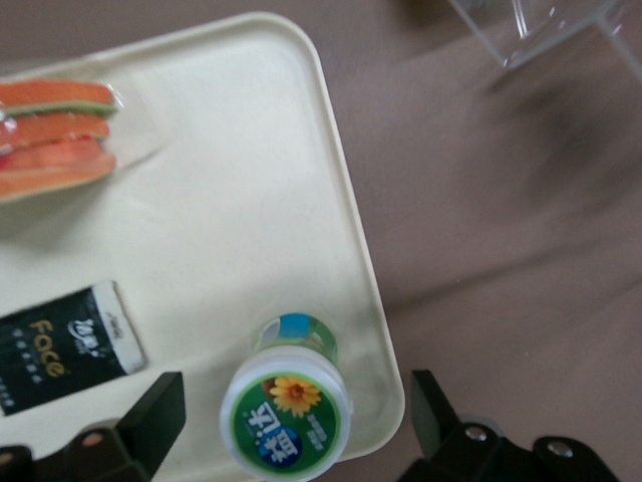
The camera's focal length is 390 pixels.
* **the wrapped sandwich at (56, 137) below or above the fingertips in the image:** Above
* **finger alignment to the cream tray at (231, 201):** 2 in left / 3 in up
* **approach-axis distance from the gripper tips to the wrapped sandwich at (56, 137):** 2 in
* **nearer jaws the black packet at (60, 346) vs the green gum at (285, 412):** The green gum
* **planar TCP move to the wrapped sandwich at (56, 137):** 5 in left / 4 in up
